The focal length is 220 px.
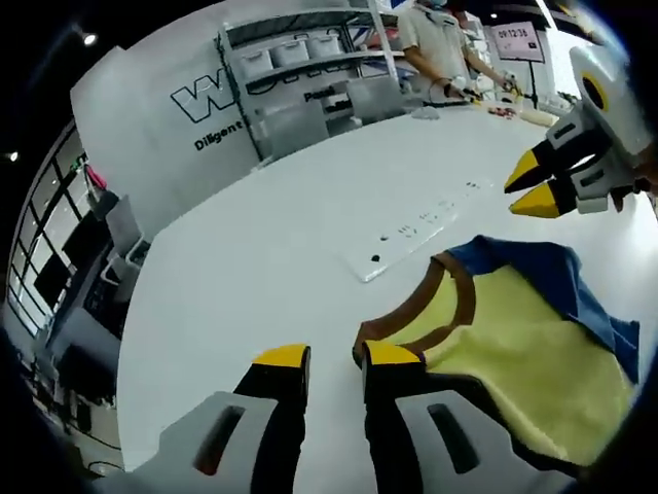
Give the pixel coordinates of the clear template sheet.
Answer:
(411,232)

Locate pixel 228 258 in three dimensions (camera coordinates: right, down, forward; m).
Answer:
(-0.175, 0.020, 0.332)

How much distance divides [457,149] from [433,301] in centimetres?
42.6

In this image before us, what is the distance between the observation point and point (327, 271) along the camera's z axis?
10.05 inches

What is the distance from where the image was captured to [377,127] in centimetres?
73.0

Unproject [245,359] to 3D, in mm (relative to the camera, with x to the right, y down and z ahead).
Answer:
(-92, 117, 190)

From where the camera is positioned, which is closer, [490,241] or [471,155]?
[490,241]

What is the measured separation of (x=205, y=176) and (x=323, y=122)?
1345 mm

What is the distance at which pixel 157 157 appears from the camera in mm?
1491

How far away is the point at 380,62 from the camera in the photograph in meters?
2.025

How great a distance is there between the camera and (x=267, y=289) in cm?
25.8

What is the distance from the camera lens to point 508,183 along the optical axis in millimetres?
143

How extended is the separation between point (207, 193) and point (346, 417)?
2.386 metres

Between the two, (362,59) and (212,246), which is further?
(362,59)

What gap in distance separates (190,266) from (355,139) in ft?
1.958

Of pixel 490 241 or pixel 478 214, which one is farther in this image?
pixel 478 214

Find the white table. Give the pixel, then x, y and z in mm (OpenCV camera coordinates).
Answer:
(267, 256), at (-96, 15, 306)

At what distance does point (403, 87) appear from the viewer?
7.227 ft

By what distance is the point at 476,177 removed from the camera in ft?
1.057

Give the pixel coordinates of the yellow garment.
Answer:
(514,350)
